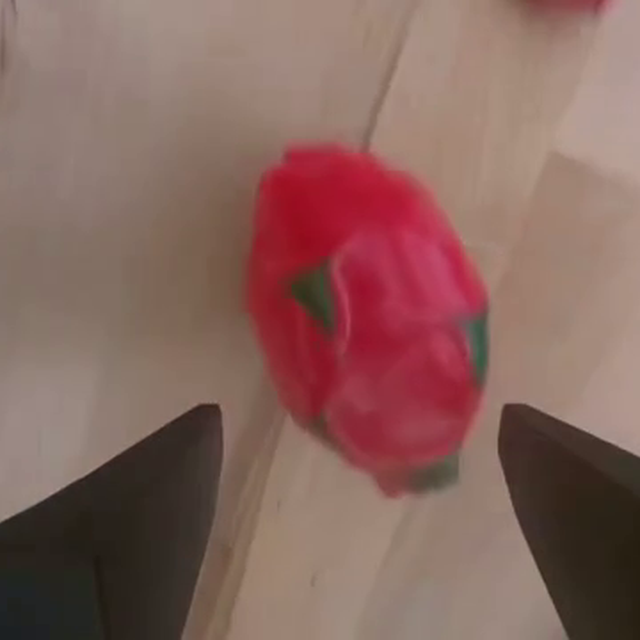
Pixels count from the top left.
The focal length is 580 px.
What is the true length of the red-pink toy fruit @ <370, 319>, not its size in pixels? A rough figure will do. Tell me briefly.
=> around 6 cm
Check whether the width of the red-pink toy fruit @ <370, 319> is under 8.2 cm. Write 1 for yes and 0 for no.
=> 1
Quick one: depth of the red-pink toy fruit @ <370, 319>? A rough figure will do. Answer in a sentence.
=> It's roughly 10 cm from the lens.
